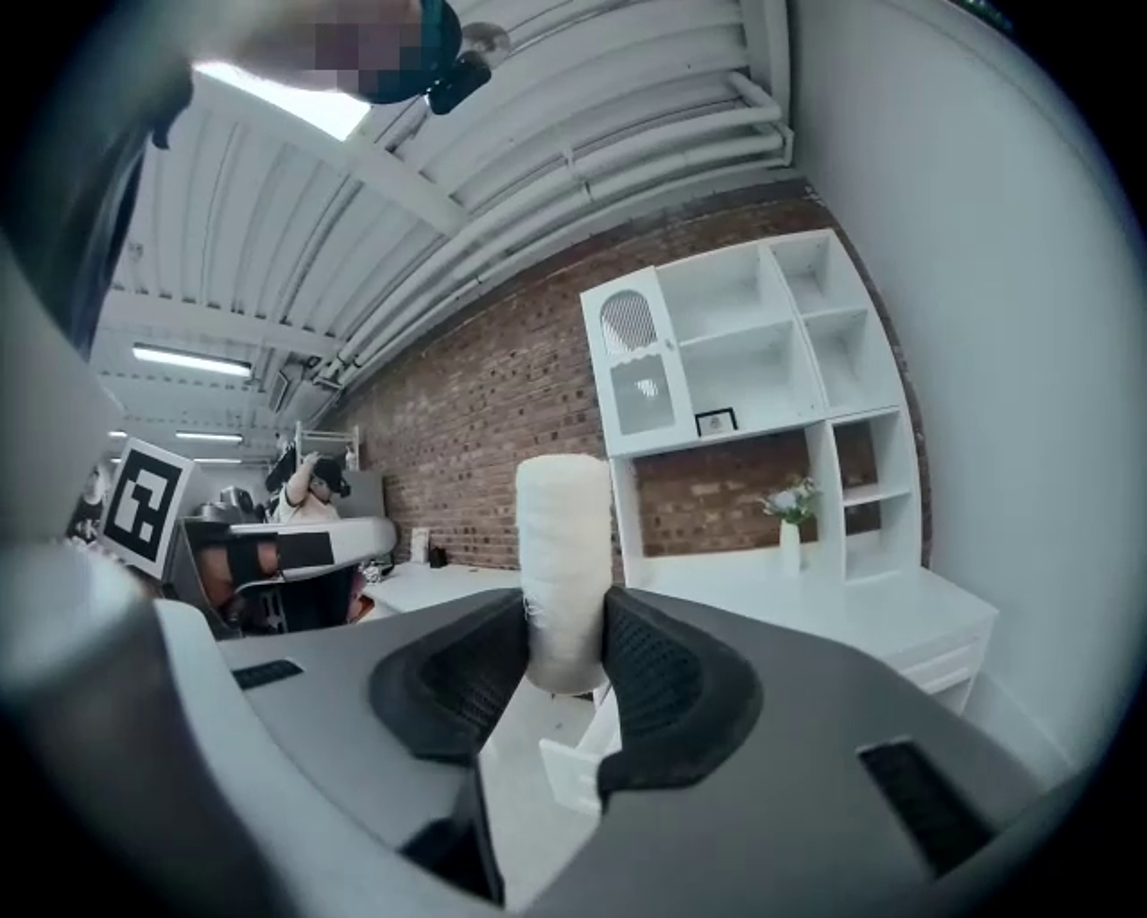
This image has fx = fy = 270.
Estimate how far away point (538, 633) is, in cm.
9.7
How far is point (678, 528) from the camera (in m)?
1.075
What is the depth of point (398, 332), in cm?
185.8
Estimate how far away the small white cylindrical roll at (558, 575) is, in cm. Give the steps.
Actual size ≈ 3.6 cm
Endpoints: (520, 577), (612, 573)
Size in the image = √((612 − 520)² + (577 − 573)²) = 92 px
Distance from the camera = focal length × actual size ÷ size in the image = 270 × 3.6 ÷ 92 = 10.6 cm
